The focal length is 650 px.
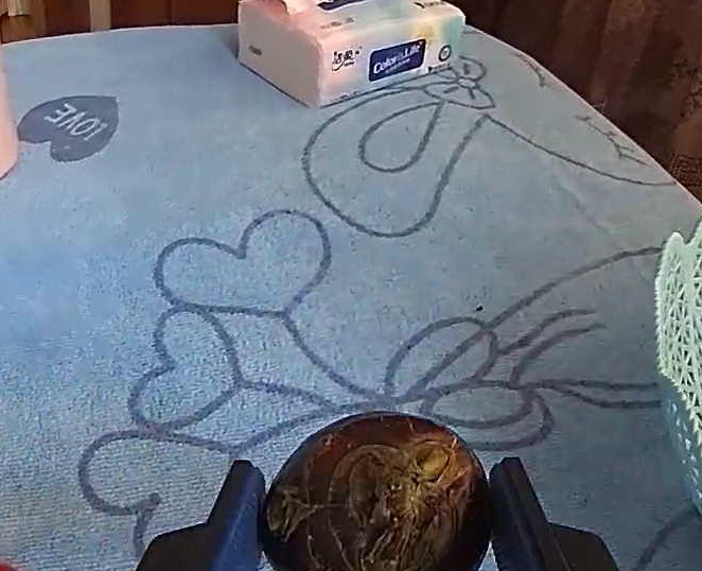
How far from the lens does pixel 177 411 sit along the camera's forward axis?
21.0 cm

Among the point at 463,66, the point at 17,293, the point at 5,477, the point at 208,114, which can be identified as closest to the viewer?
the point at 5,477

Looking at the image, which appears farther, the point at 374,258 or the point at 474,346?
the point at 374,258

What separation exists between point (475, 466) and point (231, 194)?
0.710 ft

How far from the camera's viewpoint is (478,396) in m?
0.23

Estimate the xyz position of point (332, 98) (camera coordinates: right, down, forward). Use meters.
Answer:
(-0.011, -0.111, 0.377)

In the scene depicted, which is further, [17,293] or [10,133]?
[10,133]

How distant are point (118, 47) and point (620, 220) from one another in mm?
350

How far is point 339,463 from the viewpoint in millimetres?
109

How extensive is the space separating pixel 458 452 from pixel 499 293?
16.4 cm

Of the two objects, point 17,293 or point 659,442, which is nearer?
point 659,442

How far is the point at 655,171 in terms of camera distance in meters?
0.37

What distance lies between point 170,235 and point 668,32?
0.83 m

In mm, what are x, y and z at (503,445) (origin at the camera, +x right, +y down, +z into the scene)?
(52, 54, 213)

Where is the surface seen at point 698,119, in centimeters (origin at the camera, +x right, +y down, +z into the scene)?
(50.3, -24.7, 83.3)

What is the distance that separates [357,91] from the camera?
0.39 meters

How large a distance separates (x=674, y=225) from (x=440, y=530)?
283 millimetres

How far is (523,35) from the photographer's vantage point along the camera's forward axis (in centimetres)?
100.9

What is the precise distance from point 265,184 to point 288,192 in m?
0.01

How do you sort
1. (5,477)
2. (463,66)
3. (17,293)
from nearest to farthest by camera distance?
(5,477) → (17,293) → (463,66)

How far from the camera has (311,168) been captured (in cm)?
32.3

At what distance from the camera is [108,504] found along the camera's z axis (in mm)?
182

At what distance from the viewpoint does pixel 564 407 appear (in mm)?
228
